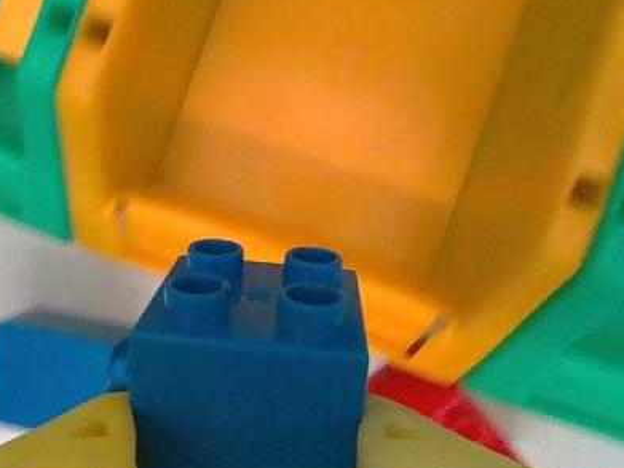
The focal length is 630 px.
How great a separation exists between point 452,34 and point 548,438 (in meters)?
0.139

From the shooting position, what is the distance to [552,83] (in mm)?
166

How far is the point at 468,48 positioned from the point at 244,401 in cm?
16.6

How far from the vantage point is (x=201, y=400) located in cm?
8.4

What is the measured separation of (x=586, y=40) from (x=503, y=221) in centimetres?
4.7

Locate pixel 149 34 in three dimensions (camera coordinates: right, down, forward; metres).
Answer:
(-0.041, -0.051, 0.154)

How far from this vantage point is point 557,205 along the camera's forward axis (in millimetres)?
140

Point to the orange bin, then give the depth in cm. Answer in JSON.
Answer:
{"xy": [369, 99], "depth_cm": 21.3}

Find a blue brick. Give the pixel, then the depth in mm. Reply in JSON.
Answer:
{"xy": [244, 355], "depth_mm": 82}

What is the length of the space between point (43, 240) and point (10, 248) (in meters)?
0.013

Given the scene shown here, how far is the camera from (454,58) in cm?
21.3

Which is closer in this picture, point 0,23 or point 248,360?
point 248,360

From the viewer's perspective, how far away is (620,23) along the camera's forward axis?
0.140 metres

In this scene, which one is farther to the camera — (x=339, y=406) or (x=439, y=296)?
(x=439, y=296)

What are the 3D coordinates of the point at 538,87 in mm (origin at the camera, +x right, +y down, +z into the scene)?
(61, -40, 176)

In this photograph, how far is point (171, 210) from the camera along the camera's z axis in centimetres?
17.1

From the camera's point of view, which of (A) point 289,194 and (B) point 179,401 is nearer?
(B) point 179,401

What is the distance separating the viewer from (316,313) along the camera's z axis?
8.5 cm

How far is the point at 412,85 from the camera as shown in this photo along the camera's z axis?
0.699 ft
